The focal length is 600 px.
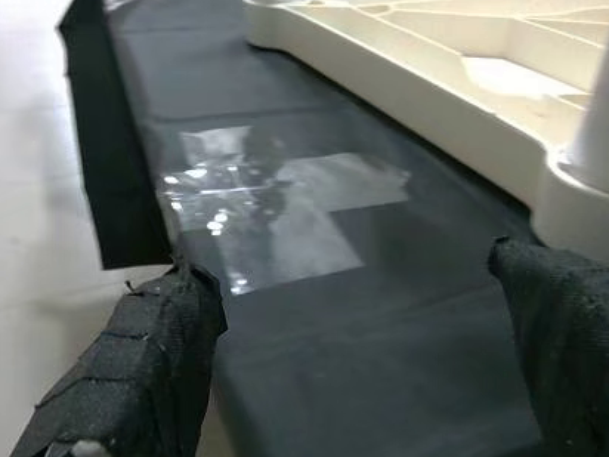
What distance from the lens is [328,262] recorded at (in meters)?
0.244

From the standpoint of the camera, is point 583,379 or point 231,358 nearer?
point 583,379

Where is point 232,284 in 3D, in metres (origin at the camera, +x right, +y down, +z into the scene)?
(-0.027, 0.022, 0.235)

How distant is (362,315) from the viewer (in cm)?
21.7

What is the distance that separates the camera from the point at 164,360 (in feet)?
0.252

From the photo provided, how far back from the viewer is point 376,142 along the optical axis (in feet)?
1.132

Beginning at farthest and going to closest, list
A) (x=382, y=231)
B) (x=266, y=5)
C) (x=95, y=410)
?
(x=266, y=5)
(x=382, y=231)
(x=95, y=410)

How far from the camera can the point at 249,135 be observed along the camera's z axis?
34.8 cm

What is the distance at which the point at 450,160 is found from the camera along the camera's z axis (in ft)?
1.082

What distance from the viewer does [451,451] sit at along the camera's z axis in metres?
0.170

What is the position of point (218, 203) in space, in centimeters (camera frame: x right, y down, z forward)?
(-4.0, -1.2, 28.7)

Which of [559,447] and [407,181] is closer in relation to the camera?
[559,447]

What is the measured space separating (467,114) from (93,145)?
0.780 m

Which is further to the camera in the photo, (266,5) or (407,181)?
(266,5)

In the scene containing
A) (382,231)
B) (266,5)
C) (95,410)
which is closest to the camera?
(95,410)

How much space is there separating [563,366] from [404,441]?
0.101 metres

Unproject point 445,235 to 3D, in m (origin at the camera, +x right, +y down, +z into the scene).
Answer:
(0.063, 0.003, 0.264)

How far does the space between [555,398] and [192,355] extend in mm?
51

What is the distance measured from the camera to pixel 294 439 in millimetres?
173

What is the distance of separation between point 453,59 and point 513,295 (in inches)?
12.41

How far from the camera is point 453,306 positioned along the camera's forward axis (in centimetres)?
22.2

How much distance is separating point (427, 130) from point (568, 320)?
0.907 ft

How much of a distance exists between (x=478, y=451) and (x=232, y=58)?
36.7cm
